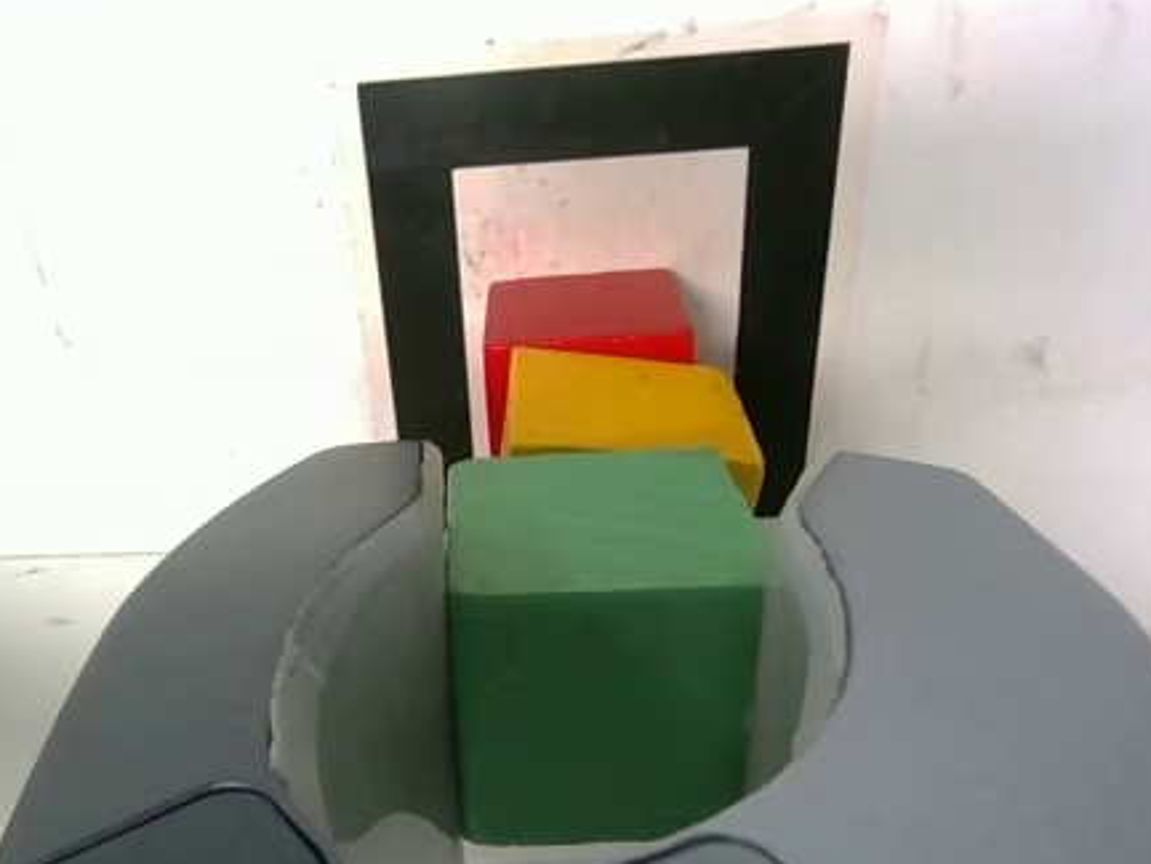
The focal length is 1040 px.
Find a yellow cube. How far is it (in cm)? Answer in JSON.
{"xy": [568, 401], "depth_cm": 18.1}
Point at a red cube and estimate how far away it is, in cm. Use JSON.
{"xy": [630, 310], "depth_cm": 20.8}
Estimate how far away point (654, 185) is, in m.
0.218
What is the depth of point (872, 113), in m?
0.207
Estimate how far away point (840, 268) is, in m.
0.224
